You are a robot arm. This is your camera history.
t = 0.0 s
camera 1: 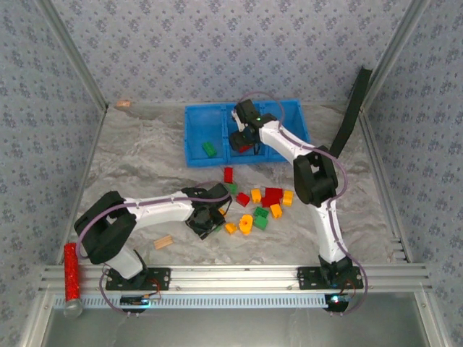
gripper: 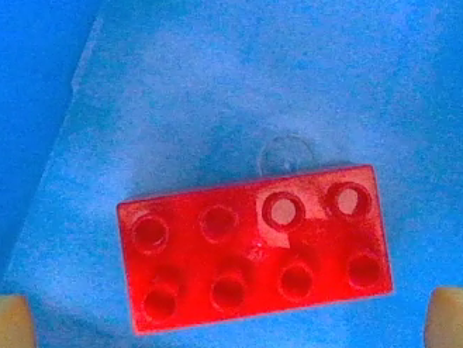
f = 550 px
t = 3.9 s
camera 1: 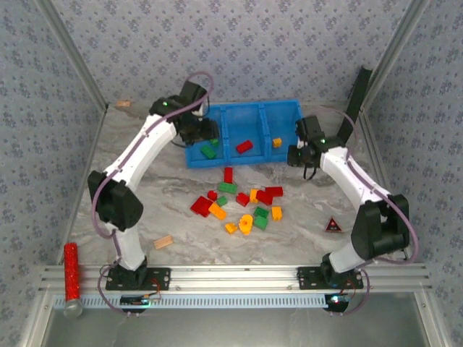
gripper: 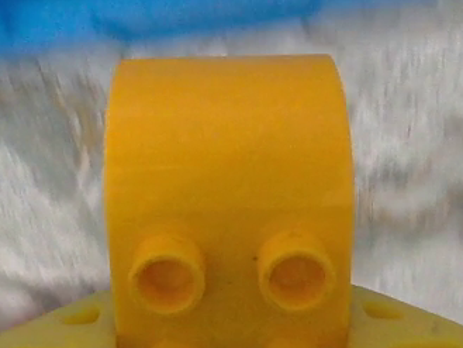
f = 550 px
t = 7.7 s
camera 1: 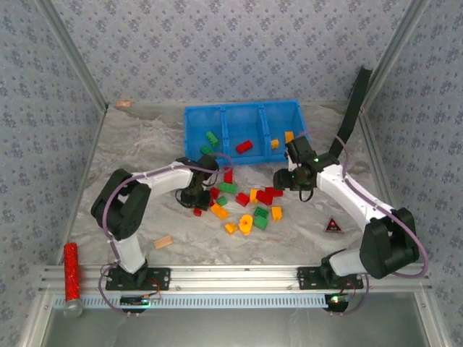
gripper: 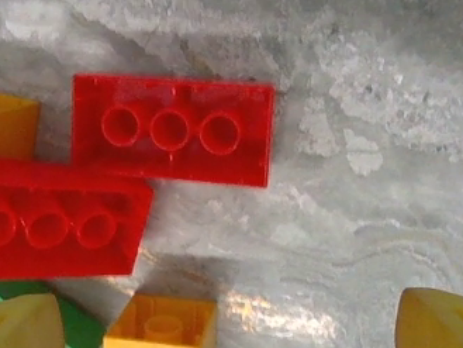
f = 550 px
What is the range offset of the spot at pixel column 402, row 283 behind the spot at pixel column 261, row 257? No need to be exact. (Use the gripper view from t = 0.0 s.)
The spot at pixel column 402, row 283 is 2cm farther back.
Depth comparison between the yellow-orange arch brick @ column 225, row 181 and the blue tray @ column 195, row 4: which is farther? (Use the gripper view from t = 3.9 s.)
The blue tray is farther.
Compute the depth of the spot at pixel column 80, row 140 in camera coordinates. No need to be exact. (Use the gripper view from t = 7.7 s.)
It's roughly 18cm from the lens.
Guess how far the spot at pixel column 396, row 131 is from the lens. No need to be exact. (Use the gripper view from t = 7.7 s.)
18cm, roughly.
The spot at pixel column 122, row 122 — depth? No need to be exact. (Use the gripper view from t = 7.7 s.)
Roughly 18cm.
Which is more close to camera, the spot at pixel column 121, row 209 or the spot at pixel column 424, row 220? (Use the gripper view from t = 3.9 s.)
Going with the spot at pixel column 121, row 209.
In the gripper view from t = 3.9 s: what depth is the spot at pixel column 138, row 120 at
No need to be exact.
Its depth is about 7cm.
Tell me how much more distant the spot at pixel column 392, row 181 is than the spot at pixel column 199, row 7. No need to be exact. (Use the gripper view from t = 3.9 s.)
I'd say 5cm.
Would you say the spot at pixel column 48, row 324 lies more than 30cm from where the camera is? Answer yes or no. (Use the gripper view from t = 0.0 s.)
no
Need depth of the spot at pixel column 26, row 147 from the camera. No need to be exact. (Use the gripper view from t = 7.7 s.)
20cm or so.
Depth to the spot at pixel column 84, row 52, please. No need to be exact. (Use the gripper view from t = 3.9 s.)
That's 22cm.
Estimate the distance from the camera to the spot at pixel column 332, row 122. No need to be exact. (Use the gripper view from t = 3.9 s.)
7cm from the camera.
